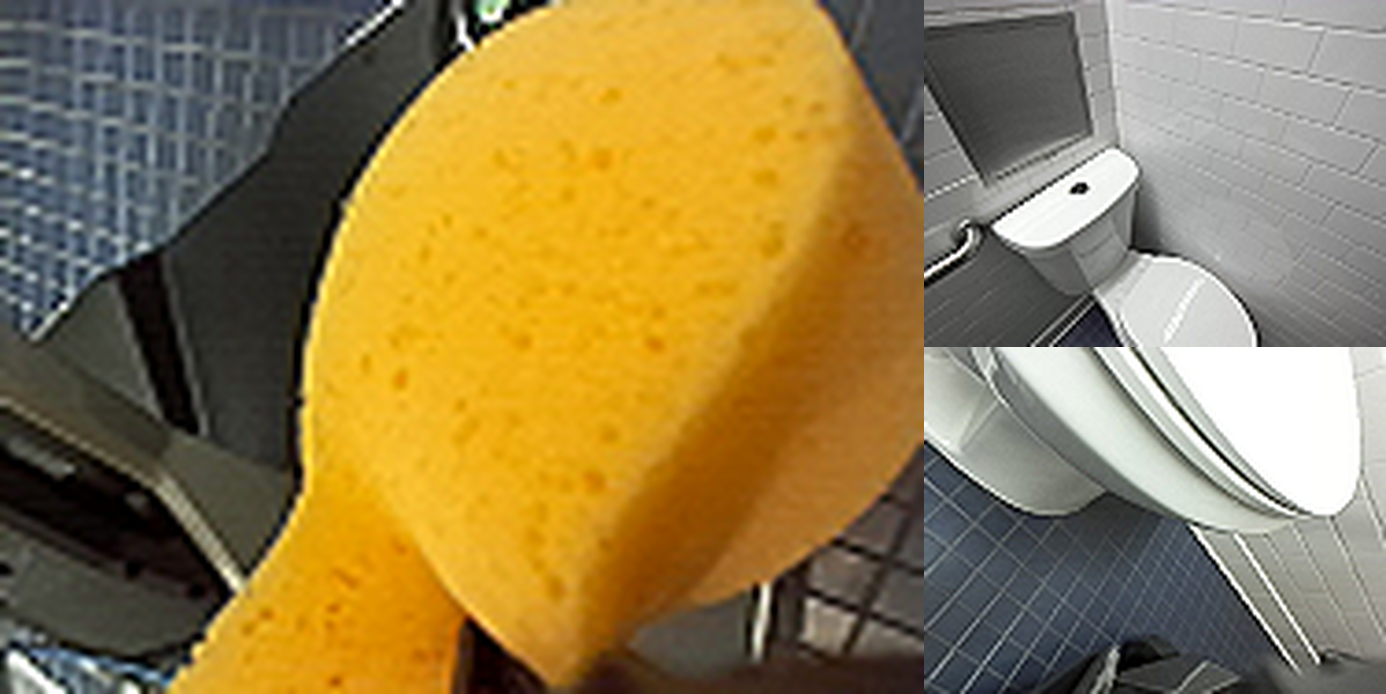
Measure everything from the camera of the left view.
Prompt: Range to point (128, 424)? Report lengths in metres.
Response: 0.296 m from the camera.

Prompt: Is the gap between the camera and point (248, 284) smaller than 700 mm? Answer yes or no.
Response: Yes.

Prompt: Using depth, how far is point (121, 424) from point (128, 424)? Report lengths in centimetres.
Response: 0.4 cm or so.

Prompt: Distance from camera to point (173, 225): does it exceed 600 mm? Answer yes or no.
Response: Yes.

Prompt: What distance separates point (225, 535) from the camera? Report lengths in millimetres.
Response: 291 mm.

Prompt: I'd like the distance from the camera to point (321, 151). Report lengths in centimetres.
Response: 37.1 cm, roughly.

